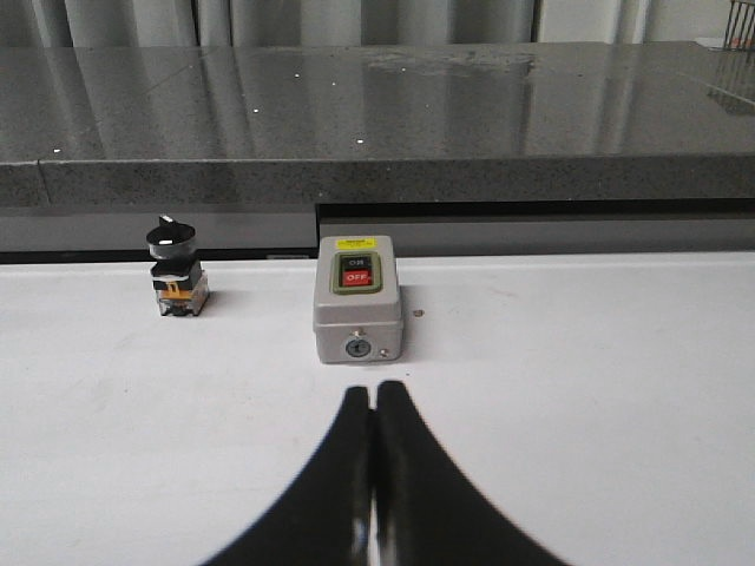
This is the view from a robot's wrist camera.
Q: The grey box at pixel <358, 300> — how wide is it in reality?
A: 5.7 centimetres
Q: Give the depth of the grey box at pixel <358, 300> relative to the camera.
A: 37.5 centimetres
